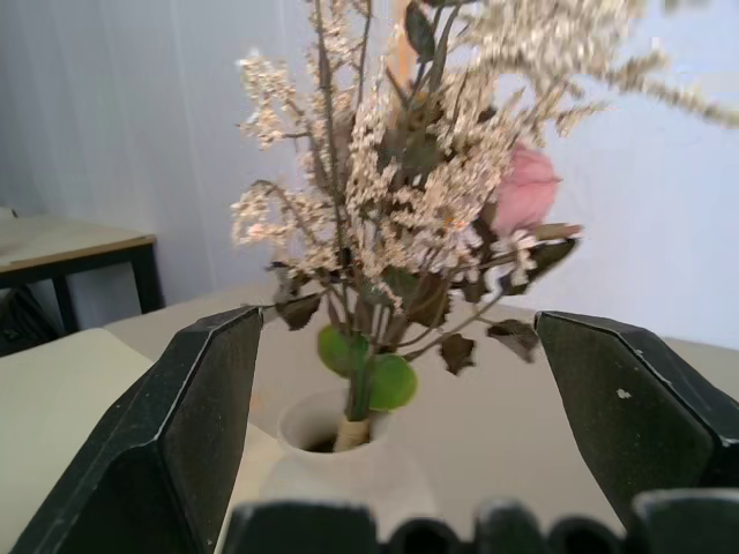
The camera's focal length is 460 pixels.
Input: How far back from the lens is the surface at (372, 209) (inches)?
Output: 6.5 inches, roughly.
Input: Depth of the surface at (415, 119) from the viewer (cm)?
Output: 15.5 centimeters, roughly.
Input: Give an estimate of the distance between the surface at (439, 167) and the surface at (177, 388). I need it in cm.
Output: 11.5 centimeters or so.
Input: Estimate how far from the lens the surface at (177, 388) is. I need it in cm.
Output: About 6.4 centimeters.
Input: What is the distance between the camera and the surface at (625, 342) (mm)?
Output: Close to 74 millimeters.
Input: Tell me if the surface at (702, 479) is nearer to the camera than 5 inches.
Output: yes
